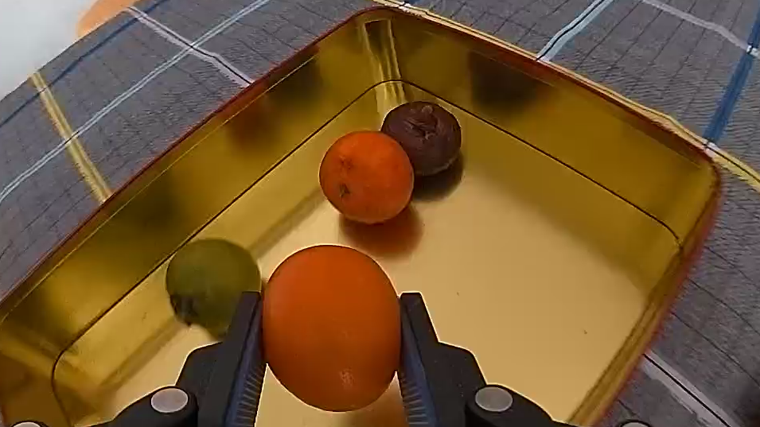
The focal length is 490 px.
Is the orange fruit at (330, 307) more than 5 cm in width? Write 1 for yes and 0 for no.
Answer: 0
Distance of the green fruit at (206, 278) relative to the orange fruit at (330, 307)?
Answer: They're about 8.2 cm apart.
